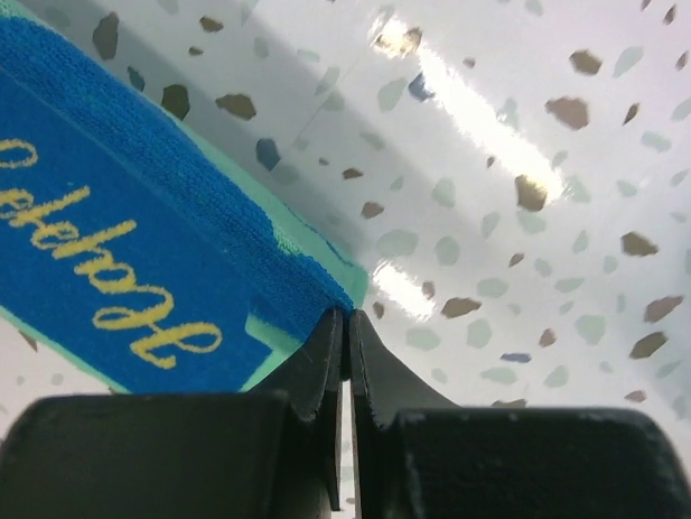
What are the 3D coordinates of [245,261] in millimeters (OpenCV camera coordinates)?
(-33, 1, 147)

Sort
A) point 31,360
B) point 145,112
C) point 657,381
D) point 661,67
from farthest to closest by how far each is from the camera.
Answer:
1. point 31,360
2. point 657,381
3. point 661,67
4. point 145,112

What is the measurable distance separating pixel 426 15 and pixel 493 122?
0.181ft

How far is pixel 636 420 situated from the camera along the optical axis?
0.03 meters

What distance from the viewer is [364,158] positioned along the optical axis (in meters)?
0.21

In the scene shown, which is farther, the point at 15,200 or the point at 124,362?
the point at 124,362

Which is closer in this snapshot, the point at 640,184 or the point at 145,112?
the point at 145,112

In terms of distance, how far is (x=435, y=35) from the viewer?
0.19 meters

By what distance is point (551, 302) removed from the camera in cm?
23.1

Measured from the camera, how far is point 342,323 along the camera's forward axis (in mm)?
129

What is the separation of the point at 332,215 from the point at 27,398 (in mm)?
243

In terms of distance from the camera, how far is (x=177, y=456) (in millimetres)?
31

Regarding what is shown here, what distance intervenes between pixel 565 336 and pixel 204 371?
20.5 cm

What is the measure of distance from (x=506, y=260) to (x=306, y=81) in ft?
0.43

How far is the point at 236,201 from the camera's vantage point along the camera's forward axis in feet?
0.46

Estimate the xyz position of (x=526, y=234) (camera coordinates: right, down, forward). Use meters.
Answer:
(0.091, -0.012, 0.219)

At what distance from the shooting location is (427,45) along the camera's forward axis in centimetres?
19.3

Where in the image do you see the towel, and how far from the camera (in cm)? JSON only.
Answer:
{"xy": [95, 215], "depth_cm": 23.1}
